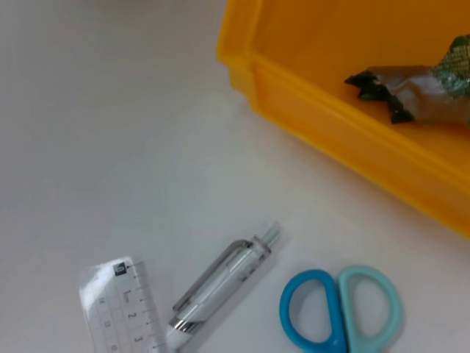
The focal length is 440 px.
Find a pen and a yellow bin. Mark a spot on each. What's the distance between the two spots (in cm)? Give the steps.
Pen: pixel (221, 282), depth ≈ 19.7 cm
Yellow bin: pixel (352, 140), depth ≈ 17.2 cm
Gap in the image plane ≈ 8.0 cm
Depth gap = 19.7 - 17.2 = 2.5 cm
Straight-line distance = sqrt(gap in the image plane^2 + depth gap^2) = sqrt(8.0^2 + 2.5^2) = 8.4 cm
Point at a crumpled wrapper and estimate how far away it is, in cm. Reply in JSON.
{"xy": [415, 88], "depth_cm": 20.6}
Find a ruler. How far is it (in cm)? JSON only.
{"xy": [121, 309], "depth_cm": 19.6}
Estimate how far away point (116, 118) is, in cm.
22.6
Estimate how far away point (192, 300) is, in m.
0.196
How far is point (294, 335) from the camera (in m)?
0.193
